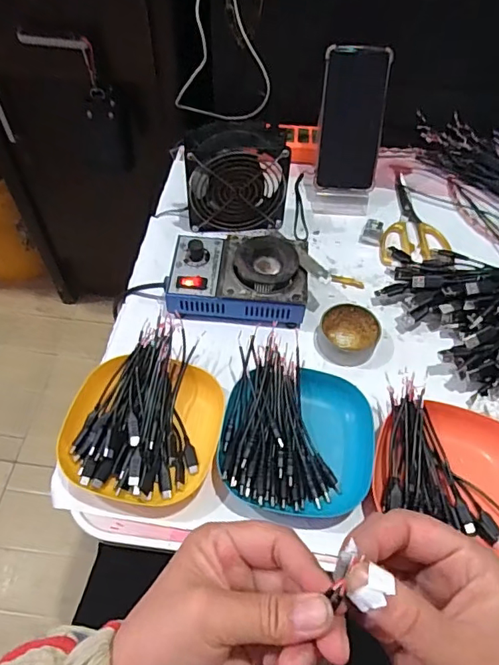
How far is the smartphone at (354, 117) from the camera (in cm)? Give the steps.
Edges: (360, 45), (345, 190)
True size parallel to the image plane ~ 18.3 cm
Size in the image = sqrt((360 - 345)**2 + (190 - 45)**2) = 146 px
Focal length ~ 510 px
Distance from the camera = focal length * true size / size in the image = 510 * 18.3 / 146 = 63.9 cm
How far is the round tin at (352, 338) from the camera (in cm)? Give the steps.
Edges: (314, 335), (381, 335)
True size parallel to the image plane ~ 7.2 cm
Size in the image = 381 - 314 = 67 px
Distance from the camera = focal length * true size / size in the image = 510 * 7.2 / 67 = 54.8 cm
